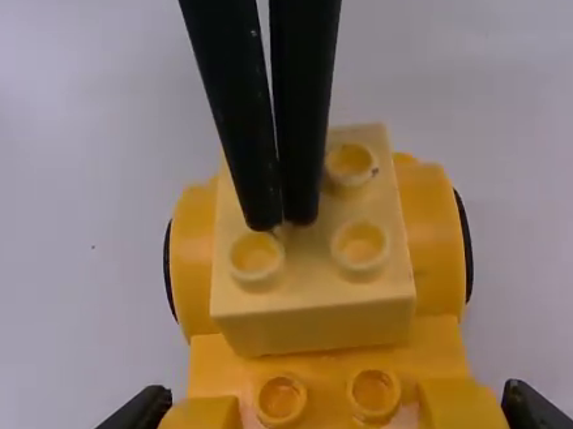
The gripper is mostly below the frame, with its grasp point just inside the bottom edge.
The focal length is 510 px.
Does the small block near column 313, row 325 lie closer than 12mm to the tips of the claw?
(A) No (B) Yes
(A)
